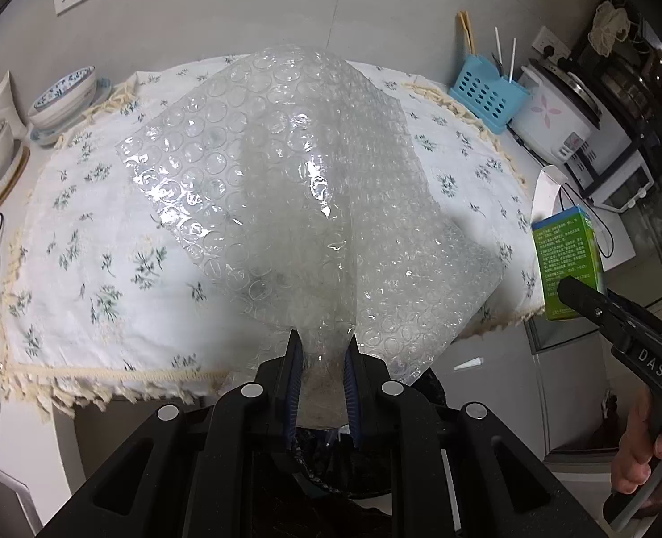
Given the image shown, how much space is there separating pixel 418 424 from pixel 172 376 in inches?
8.13

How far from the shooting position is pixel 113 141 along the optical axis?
0.28 meters

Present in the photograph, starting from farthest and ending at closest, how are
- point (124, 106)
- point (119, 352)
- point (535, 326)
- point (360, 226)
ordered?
point (535, 326)
point (124, 106)
point (119, 352)
point (360, 226)

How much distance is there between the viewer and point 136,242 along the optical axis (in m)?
0.23

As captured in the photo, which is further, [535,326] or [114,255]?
[535,326]

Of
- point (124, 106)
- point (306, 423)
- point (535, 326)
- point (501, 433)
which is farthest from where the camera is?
point (535, 326)

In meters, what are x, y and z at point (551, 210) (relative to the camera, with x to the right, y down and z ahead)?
(0.175, -0.047, 0.162)

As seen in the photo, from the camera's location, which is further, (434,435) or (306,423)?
(306,423)

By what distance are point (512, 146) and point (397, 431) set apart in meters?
0.68

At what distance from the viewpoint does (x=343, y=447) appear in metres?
0.53

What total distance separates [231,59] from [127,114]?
0.764 feet

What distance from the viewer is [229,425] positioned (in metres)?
0.06

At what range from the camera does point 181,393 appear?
201mm

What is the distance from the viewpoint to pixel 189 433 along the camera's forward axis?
6.0cm

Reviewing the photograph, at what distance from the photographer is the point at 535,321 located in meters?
1.30

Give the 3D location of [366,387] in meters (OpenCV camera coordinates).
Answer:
(0.012, 0.038, 0.081)

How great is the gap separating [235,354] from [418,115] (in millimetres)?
472

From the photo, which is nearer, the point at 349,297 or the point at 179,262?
the point at 349,297

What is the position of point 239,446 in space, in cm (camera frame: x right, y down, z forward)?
(-2.1, 4.2, 5.3)

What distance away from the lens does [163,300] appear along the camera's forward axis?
0.701 ft

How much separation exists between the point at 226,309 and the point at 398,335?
15.4 cm

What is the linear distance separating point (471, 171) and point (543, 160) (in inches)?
14.58

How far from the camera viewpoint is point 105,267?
0.689 feet
